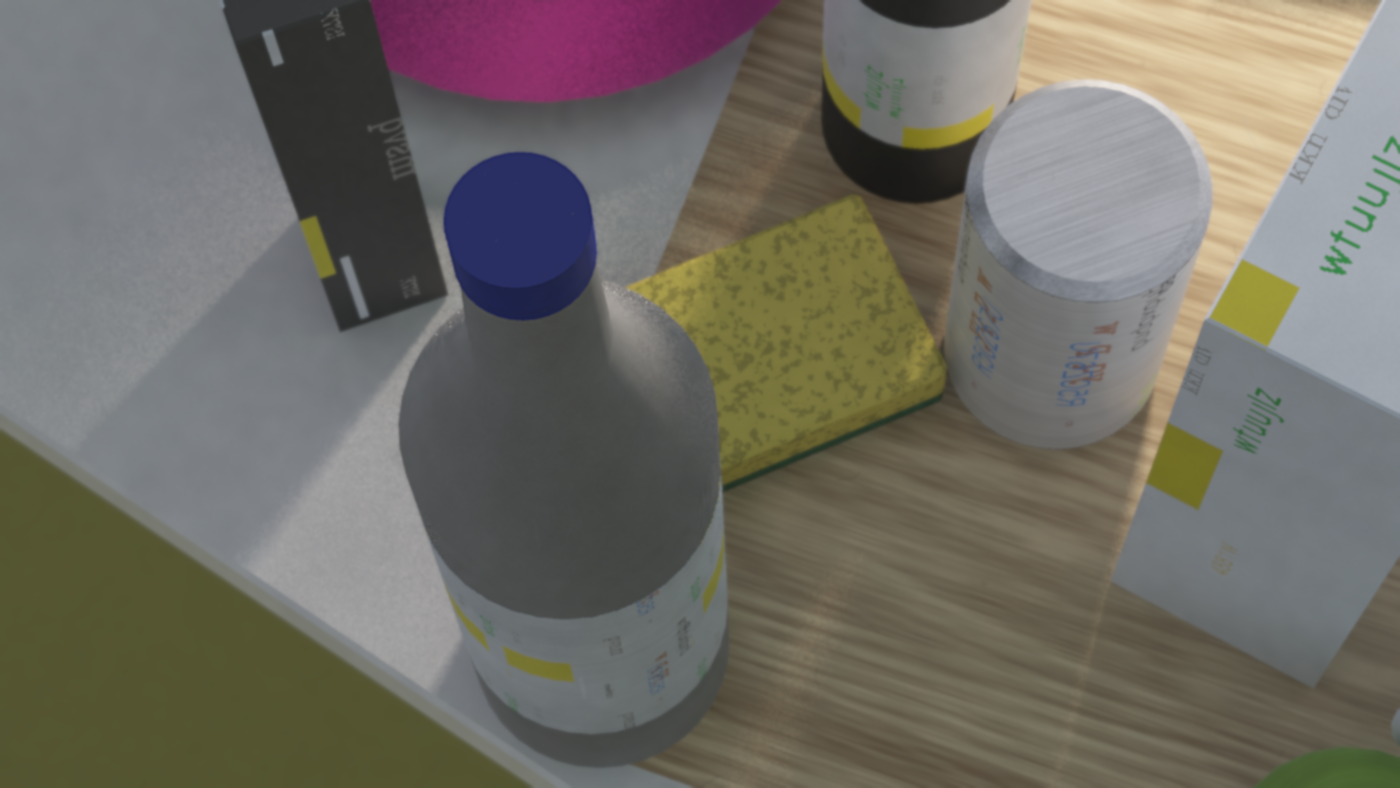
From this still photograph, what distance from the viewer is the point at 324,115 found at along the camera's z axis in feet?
2.525

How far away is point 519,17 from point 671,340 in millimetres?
280

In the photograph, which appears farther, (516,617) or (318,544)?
(318,544)

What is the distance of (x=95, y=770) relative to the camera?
178.2cm

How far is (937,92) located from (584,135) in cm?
13.4

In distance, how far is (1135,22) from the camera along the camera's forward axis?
36.59 inches

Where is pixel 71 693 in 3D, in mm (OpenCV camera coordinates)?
(-392, 187, 1800)

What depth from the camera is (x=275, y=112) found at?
0.759m

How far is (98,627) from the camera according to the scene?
5.955 feet

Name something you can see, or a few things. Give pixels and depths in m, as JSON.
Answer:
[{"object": "can", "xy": [1073, 261], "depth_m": 0.767}, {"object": "bottle", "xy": [568, 478], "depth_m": 0.648}]

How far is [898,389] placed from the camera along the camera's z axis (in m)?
0.860

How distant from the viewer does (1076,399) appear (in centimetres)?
83.4

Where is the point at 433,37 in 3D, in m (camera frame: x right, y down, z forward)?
(-0.085, -0.113, 0.918)

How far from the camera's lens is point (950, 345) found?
2.837 ft

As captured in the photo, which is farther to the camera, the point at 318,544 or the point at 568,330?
the point at 318,544

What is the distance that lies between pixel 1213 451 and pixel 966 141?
172 mm

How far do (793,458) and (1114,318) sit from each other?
132 millimetres

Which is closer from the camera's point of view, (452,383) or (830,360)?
(452,383)
